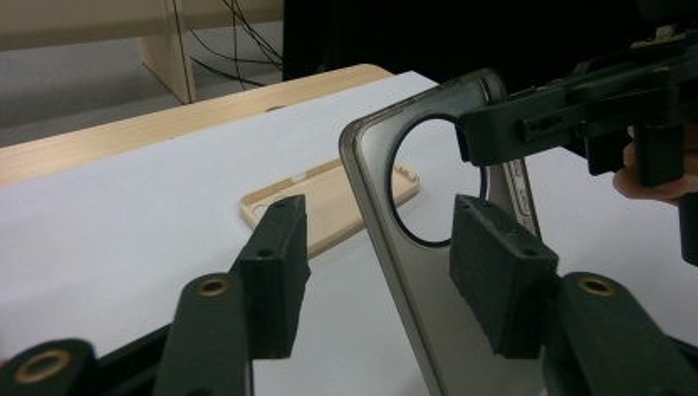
Given pixel x=200, y=185 and pixel x=562, y=153, return the one farther from the camera.
=> pixel x=562, y=153
What's the camera's distance to pixel x=22, y=121?
=> 147.5 centimeters
How far is pixel x=292, y=229 from me, looking through this camera?
=> 8.7 centimeters
